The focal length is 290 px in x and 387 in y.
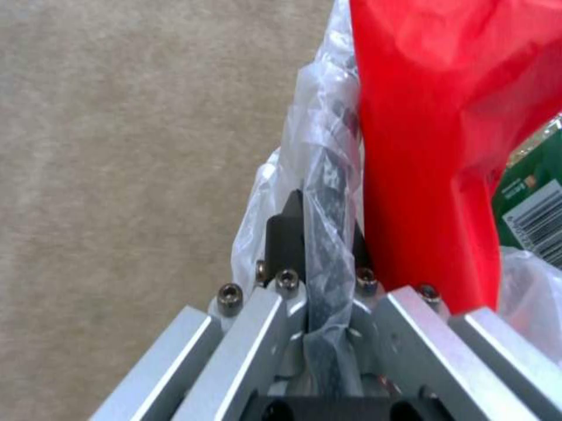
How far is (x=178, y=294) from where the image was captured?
1.111 ft

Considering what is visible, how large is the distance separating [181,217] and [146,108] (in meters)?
0.142

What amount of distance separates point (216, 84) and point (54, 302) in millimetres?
304

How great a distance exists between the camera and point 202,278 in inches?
13.79

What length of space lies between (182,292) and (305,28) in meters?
0.410

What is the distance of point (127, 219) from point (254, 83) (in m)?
0.246

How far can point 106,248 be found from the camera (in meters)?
0.340

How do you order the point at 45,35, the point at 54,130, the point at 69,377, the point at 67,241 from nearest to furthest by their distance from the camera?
1. the point at 69,377
2. the point at 67,241
3. the point at 54,130
4. the point at 45,35

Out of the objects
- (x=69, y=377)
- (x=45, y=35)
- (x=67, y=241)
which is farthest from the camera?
(x=45, y=35)

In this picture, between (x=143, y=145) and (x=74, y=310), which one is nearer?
(x=74, y=310)

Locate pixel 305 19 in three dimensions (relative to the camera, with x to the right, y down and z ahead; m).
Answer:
(0.047, -0.274, 0.536)

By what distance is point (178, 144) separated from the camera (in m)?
0.404

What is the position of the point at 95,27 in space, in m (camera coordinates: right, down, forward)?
(-0.291, -0.218, 0.443)

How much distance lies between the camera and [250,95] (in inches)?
17.88

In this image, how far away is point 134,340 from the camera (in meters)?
0.315

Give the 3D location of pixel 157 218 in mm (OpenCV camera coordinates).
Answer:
(-157, 5, 364)

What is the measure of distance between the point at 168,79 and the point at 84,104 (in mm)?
119

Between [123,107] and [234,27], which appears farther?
[234,27]

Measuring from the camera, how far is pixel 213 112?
0.432m

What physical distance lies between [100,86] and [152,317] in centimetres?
27.0

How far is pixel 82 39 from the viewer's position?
43.2cm

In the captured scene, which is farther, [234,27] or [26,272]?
[234,27]

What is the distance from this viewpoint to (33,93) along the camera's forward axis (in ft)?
1.276
